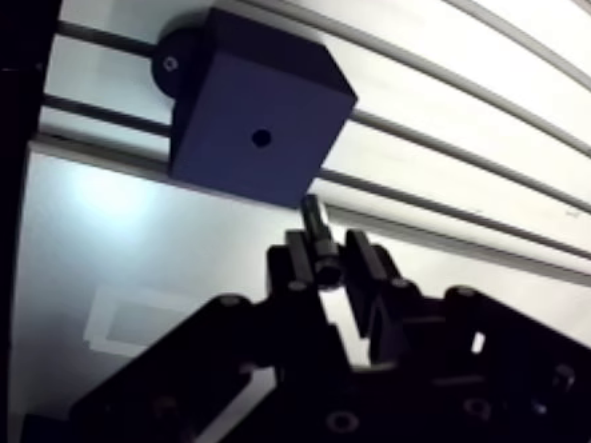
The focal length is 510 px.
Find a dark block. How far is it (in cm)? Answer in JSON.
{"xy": [267, 98], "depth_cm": 24.0}
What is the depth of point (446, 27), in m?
0.292
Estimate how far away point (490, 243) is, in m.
0.421
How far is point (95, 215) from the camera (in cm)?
34.8
